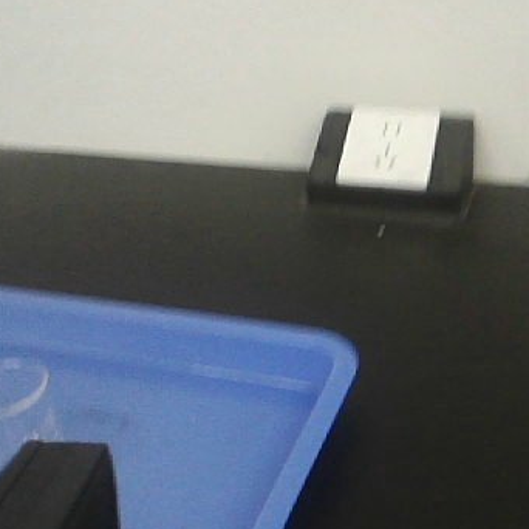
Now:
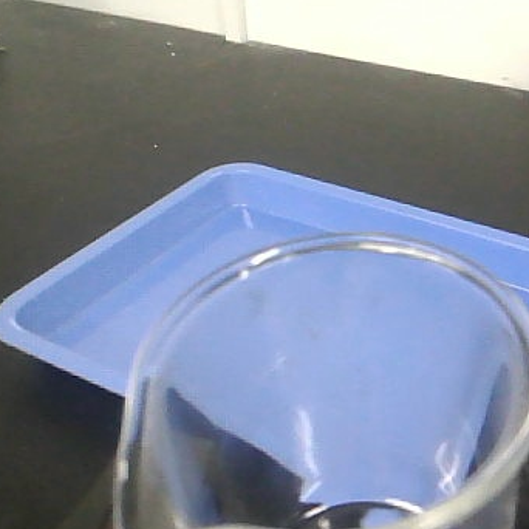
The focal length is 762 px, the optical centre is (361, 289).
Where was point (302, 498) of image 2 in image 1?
out of view
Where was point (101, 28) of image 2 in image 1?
out of view
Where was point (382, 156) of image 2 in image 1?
[132, 256]
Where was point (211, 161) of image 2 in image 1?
out of view
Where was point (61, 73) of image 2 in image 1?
out of view
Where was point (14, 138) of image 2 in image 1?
out of view
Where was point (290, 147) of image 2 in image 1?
[24, 259]
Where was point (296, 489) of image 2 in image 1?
out of view
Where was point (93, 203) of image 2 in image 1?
out of view
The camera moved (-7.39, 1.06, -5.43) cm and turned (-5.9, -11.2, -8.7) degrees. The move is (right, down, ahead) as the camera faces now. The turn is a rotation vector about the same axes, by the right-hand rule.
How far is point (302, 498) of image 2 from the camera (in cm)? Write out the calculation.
In image 1: out of view, so can't triangulate
Estimated depth ~ 12.7 cm
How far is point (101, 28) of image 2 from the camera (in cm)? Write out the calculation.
In image 1: out of view, so can't triangulate
Estimated depth ~ 103.3 cm
